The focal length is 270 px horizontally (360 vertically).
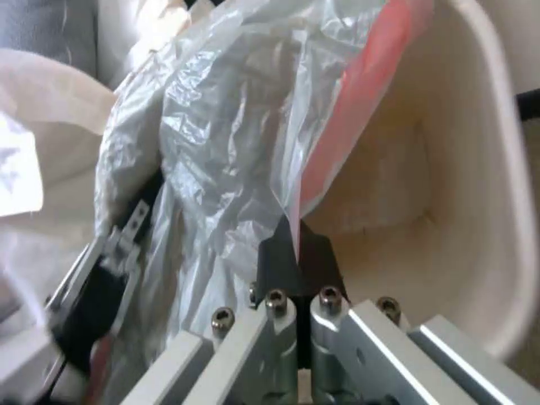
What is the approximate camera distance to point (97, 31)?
22.91 inches

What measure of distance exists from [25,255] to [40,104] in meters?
0.153

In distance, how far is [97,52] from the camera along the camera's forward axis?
591mm

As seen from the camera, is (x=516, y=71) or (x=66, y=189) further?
(x=516, y=71)

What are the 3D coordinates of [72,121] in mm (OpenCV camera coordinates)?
(-249, -78, 341)

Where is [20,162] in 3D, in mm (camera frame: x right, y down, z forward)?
(-279, -35, 302)

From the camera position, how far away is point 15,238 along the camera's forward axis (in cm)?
35.2

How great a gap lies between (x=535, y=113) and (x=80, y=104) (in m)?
0.863

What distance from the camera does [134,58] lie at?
0.571 meters

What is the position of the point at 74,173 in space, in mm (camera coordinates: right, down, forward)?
(-270, -32, 374)

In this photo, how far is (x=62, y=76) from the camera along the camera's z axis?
35.1 cm

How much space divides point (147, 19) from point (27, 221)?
1.280 feet

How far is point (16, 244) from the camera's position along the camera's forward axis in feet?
1.151

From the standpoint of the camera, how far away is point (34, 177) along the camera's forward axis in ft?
0.990

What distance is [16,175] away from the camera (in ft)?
1.018

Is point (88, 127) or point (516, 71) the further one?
point (516, 71)

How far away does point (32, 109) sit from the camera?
0.306 metres

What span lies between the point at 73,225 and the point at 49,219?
0.095 feet

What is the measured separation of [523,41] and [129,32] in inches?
31.46

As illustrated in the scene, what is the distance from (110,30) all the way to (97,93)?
26.6cm
